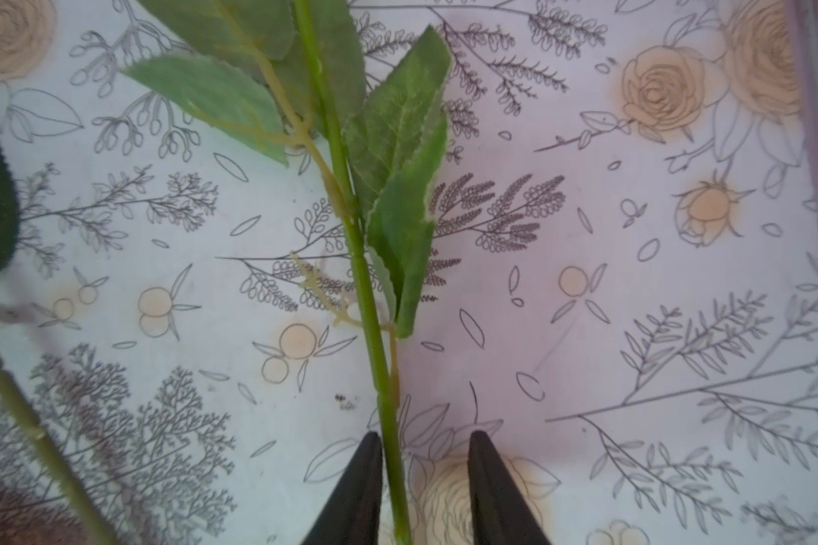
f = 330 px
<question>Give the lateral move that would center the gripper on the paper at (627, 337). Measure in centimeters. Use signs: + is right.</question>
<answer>6.5</answer>
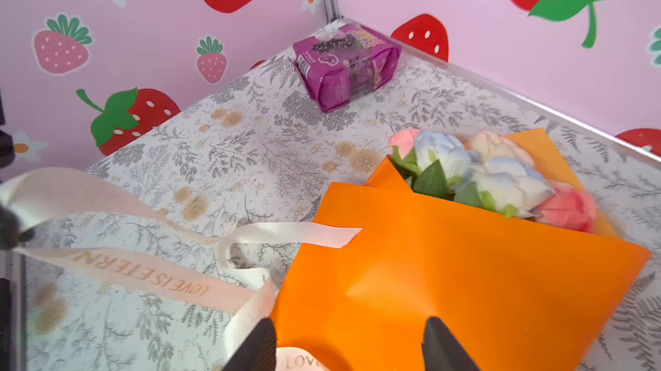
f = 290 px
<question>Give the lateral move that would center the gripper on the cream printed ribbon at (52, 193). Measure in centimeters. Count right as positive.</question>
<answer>-12.6</answer>
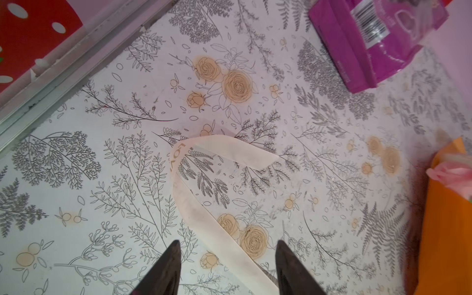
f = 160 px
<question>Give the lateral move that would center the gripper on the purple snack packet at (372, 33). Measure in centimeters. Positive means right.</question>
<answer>17.1</answer>
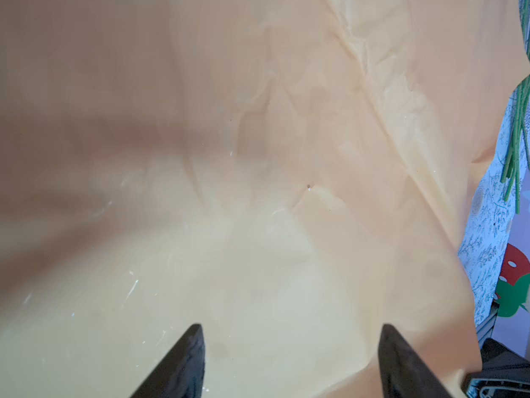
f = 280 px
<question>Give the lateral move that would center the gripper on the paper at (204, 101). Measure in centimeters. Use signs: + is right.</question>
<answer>-3.8</answer>
